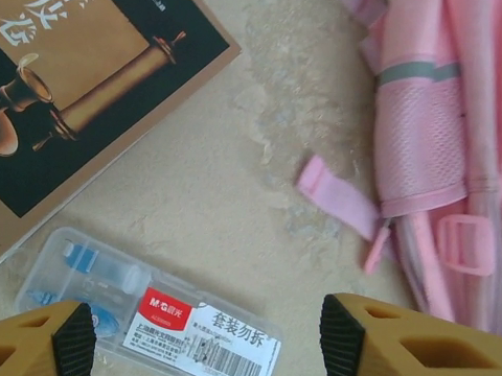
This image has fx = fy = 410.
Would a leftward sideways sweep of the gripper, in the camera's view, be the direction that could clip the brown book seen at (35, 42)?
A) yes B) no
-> A
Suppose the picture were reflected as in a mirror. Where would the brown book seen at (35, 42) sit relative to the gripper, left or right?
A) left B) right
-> B
